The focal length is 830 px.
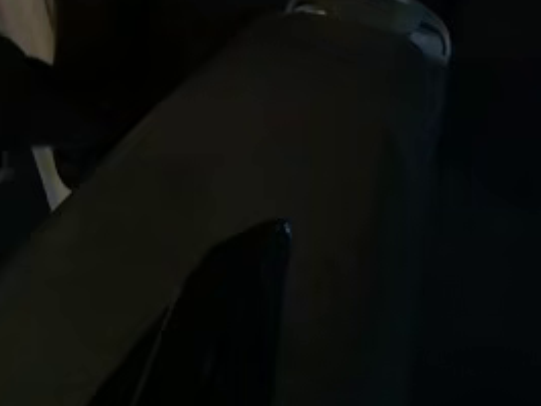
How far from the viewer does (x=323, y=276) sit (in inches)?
5.10

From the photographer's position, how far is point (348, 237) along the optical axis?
0.14 metres

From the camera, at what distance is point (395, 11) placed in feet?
0.95

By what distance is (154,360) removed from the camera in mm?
85

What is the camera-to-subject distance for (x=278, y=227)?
10.9cm
